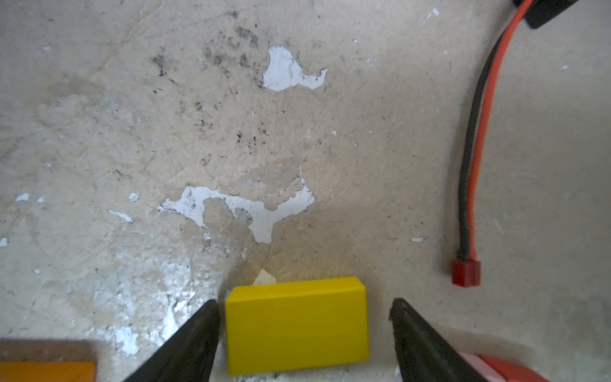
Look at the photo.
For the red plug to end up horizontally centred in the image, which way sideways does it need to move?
left
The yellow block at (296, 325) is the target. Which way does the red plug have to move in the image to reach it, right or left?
left
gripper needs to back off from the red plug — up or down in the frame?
down
